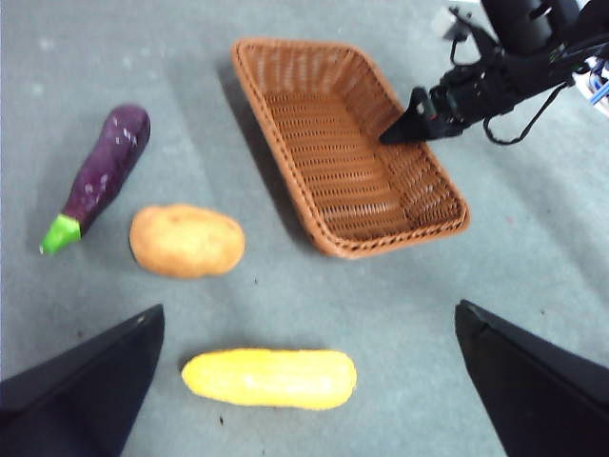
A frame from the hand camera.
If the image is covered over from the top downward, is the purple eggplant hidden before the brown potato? Yes
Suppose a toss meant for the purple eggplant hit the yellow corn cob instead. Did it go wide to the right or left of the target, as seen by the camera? Right
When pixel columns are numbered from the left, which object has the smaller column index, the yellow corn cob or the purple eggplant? The purple eggplant
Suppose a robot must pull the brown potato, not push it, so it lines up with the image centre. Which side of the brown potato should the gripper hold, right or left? Right
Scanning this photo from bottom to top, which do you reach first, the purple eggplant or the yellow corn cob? The yellow corn cob
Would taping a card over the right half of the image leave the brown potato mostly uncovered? Yes
